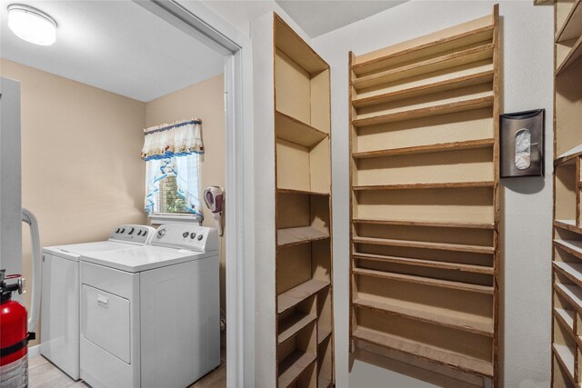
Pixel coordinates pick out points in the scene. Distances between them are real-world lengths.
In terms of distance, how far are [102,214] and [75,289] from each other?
1073 mm

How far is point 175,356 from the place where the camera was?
6.23 ft

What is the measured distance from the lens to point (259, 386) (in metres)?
1.36

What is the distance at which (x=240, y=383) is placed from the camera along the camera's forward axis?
4.59ft

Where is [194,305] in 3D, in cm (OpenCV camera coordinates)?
(-72, 83, 203)

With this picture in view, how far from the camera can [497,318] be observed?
1278 mm

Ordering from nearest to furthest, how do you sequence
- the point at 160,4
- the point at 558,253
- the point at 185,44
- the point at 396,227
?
the point at 160,4
the point at 558,253
the point at 396,227
the point at 185,44

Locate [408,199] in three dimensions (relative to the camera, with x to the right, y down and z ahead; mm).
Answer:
(706, 33, 1635)

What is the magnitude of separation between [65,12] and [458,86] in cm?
246

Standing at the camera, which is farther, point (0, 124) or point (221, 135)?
point (221, 135)

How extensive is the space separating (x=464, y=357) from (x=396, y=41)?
72.5 inches

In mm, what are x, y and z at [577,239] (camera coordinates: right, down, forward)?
(1269, 201, 1207)

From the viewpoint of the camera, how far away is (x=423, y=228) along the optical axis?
5.21 feet

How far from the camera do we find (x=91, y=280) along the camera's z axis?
6.31ft

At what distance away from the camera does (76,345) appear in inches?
80.2

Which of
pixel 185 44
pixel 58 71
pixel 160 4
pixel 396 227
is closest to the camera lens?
pixel 160 4

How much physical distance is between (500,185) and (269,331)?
1371 mm

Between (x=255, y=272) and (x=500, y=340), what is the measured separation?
1.29 m

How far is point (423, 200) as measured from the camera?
1.59 m

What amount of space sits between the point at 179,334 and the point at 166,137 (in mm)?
2001

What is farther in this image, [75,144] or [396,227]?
[75,144]

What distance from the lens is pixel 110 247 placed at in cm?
247

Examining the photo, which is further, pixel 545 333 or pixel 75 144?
pixel 75 144
